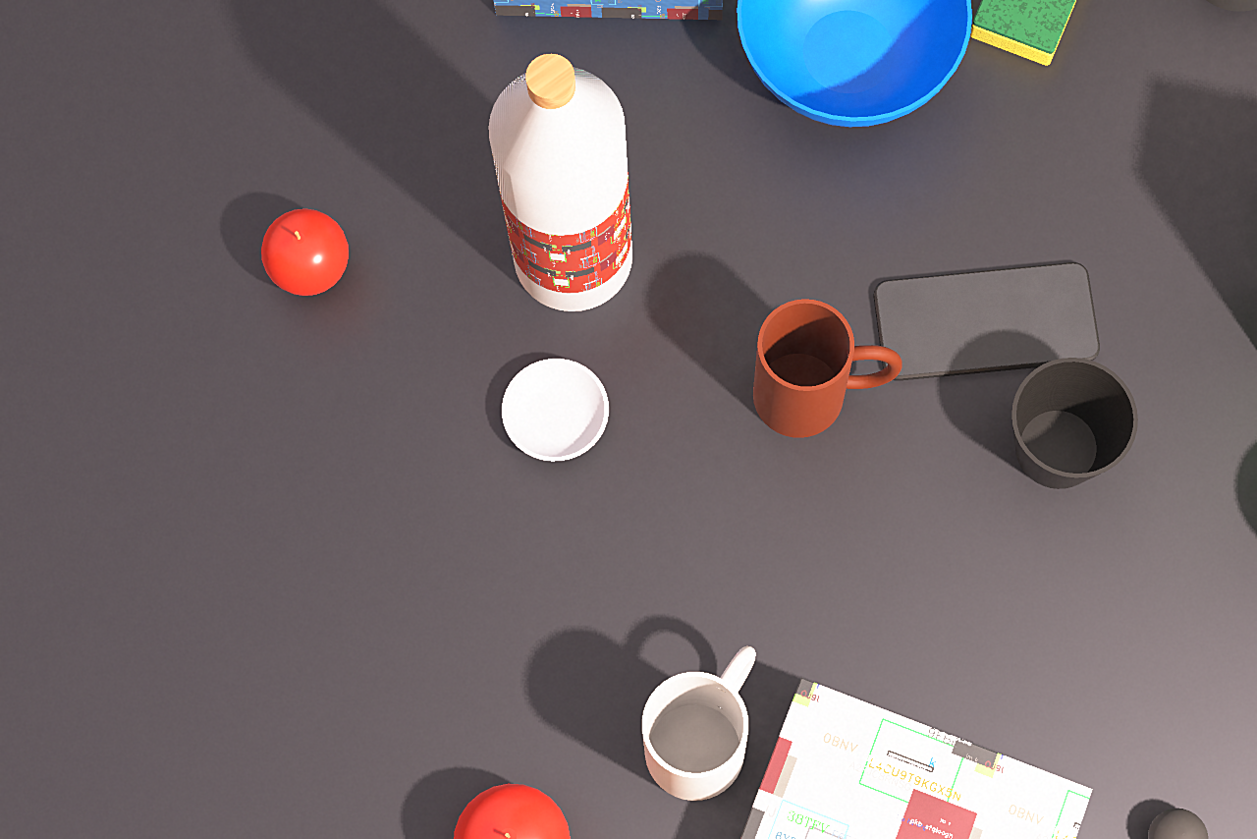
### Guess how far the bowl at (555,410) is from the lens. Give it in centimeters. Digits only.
170

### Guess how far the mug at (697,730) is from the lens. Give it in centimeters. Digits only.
163

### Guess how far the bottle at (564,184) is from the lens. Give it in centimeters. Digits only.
150

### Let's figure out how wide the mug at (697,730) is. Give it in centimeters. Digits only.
7

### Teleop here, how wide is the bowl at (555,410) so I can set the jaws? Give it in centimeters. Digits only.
8

